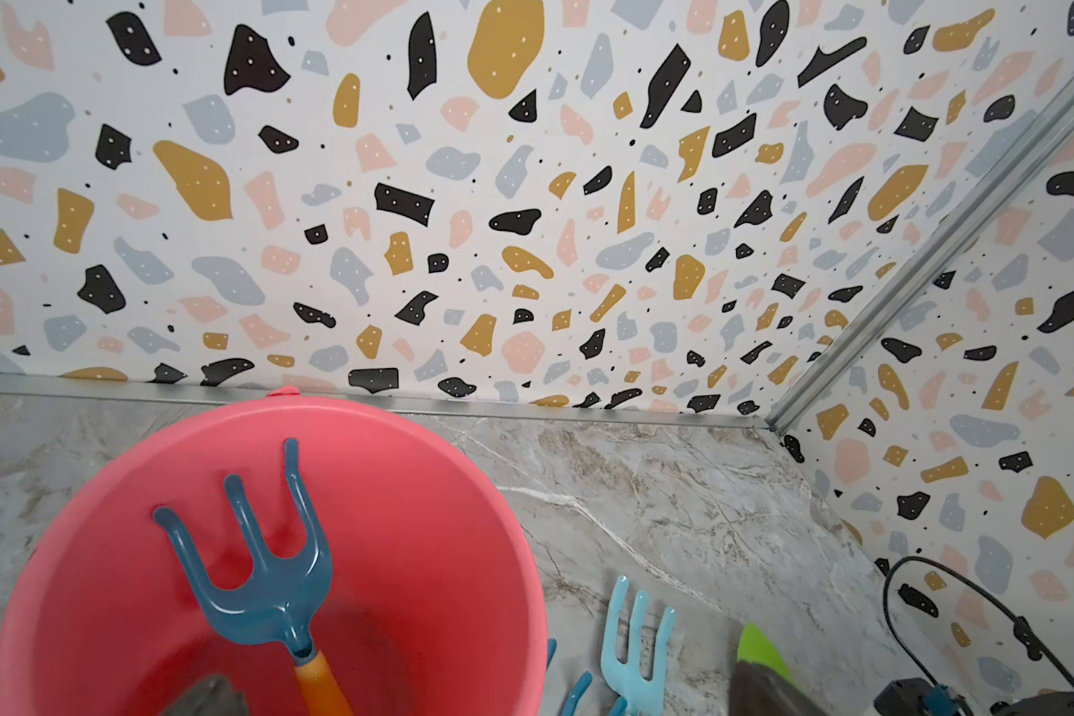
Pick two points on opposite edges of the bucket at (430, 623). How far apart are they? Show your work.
Actual span ≈ 20.5 cm
Edges: (14, 591), (545, 645)
Span in pixels = √((545 - 14)² + (645 - 591)²) = 534 px
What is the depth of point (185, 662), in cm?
30.9
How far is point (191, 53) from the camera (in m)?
0.329
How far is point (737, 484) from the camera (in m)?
0.649
